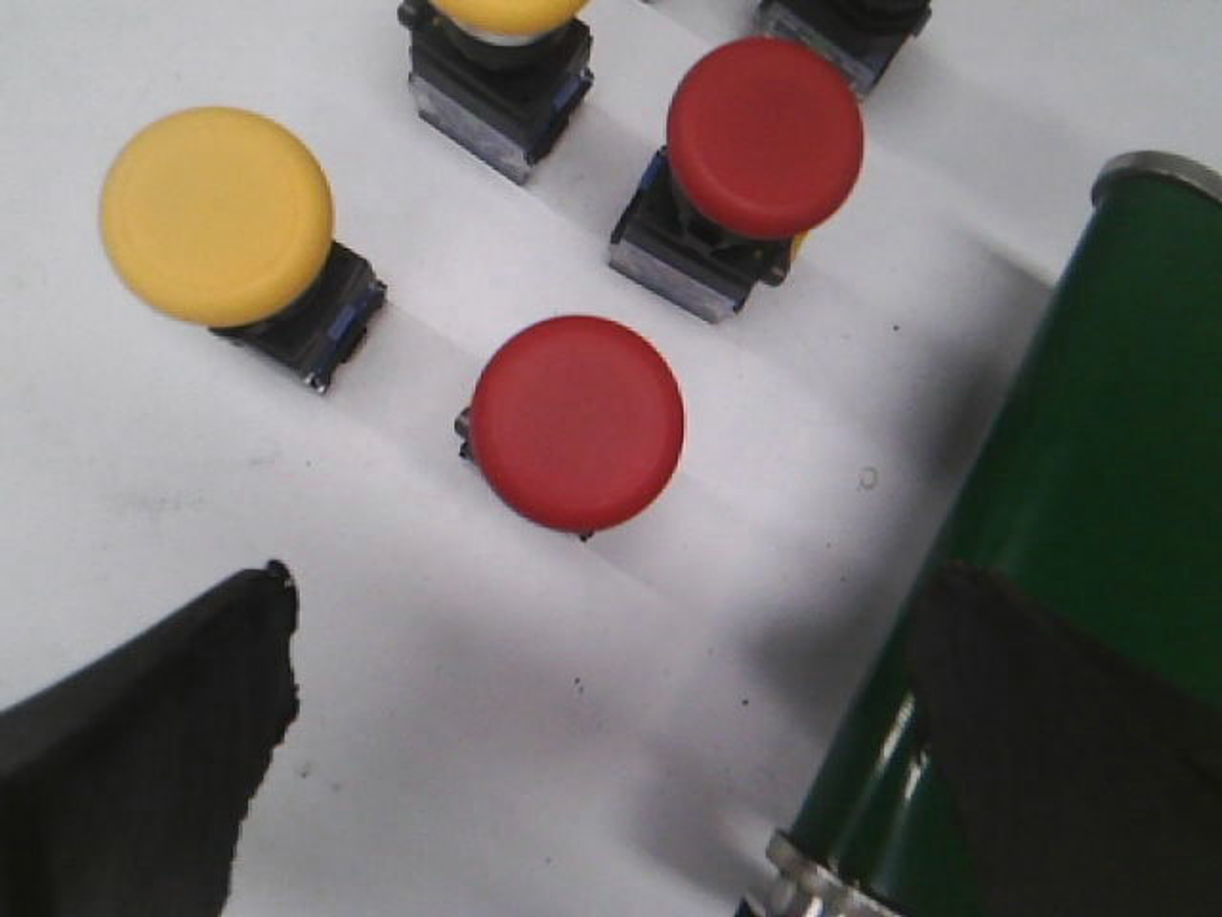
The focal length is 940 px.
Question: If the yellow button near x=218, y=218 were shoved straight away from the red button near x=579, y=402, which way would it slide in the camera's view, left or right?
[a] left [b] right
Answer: [a]

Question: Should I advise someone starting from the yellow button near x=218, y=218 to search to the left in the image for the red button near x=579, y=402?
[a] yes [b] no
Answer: [b]

